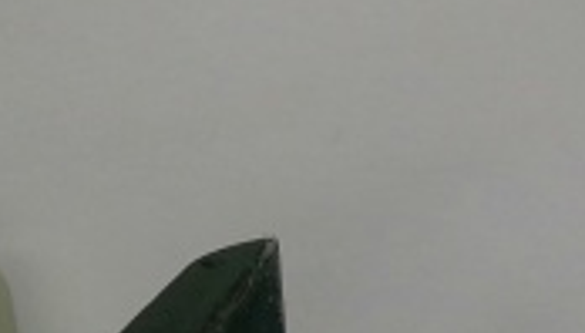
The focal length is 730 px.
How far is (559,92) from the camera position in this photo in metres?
0.271

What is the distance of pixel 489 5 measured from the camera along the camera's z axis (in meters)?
0.314

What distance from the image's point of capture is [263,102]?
28.4 cm

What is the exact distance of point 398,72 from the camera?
288mm

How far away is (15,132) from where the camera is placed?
0.287 metres

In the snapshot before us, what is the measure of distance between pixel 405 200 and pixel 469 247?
28 millimetres

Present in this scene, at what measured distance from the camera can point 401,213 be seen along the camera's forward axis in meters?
0.239

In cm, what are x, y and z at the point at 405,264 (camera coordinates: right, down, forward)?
(3.5, 3.0, 22.5)

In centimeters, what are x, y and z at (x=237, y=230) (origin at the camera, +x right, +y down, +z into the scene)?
(-1.7, 2.1, 24.3)

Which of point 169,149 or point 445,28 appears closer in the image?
point 169,149

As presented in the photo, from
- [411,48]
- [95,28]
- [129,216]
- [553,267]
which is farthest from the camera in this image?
[95,28]

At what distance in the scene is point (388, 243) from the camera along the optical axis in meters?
0.231

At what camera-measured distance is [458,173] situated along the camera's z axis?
0.815ft

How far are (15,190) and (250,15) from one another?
11.7 centimetres

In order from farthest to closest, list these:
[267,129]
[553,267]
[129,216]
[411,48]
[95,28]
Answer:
[95,28] → [411,48] → [267,129] → [129,216] → [553,267]

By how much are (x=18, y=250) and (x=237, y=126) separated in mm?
81

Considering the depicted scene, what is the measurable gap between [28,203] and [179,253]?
57 mm

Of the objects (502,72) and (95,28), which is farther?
(95,28)

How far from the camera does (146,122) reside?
28.4 cm

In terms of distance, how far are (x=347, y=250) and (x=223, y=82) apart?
0.312 feet

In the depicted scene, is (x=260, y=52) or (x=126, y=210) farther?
(x=260, y=52)

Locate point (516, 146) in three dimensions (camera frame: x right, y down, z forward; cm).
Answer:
(8.0, -0.8, 25.4)

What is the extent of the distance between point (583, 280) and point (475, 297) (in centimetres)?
3.5
